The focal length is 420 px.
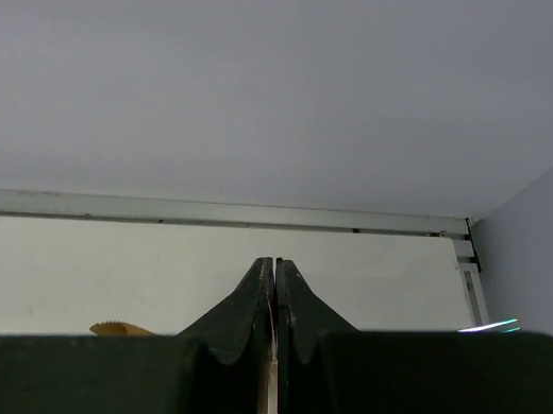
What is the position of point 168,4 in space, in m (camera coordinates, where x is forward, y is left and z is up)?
(0.249, 0.065, 0.121)

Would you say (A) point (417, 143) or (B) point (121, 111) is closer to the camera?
(B) point (121, 111)

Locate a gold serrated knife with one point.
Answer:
(122, 328)

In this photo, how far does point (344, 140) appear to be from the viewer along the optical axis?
373mm

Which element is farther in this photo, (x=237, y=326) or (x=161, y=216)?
(x=161, y=216)

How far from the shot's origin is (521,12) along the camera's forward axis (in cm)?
26.1

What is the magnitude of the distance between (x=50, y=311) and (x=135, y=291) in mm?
75

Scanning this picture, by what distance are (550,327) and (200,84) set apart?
40.3 centimetres

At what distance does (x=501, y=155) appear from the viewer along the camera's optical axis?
0.40 meters

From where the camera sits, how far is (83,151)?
1.227ft

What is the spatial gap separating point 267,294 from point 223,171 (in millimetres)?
315

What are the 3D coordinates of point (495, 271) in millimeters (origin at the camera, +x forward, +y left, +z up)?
(490, -256, -76)

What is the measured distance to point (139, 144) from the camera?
0.37 m

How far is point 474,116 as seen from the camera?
349mm

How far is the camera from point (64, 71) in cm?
29.2

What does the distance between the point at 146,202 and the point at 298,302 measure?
377 mm

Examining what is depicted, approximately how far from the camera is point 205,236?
1.417 feet

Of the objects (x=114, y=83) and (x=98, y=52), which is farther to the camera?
(x=114, y=83)
